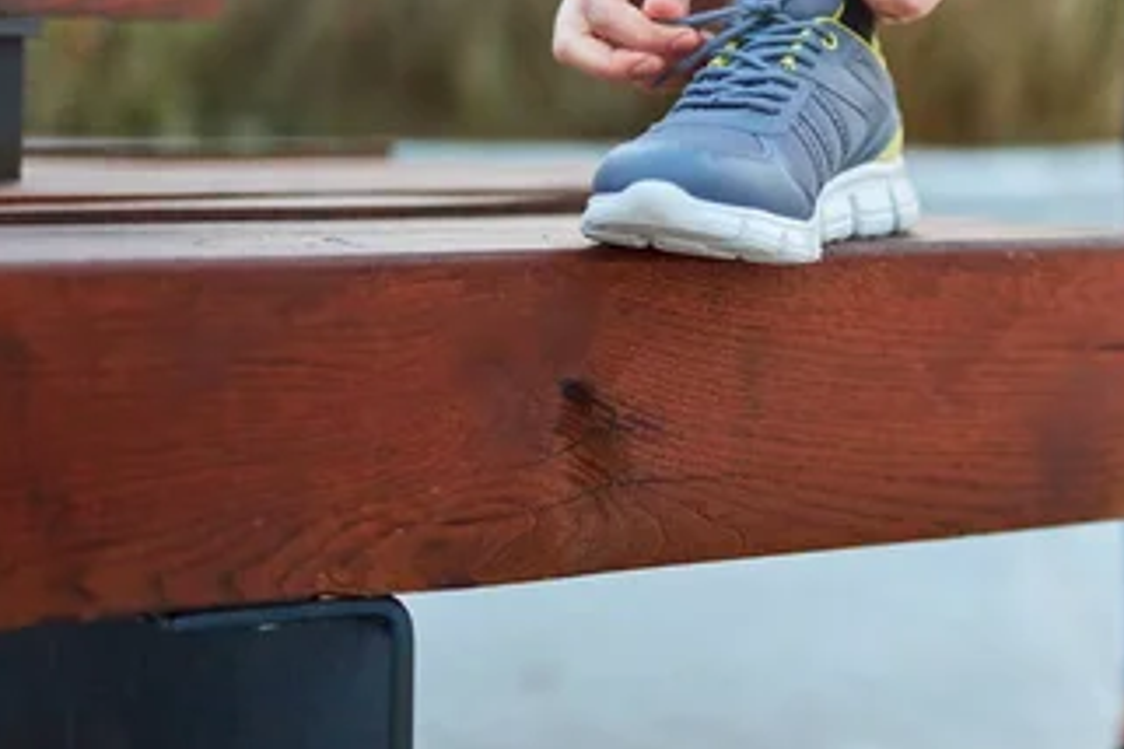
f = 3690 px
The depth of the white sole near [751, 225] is 1.751 m.
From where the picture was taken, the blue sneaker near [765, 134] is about 1.803 m away.
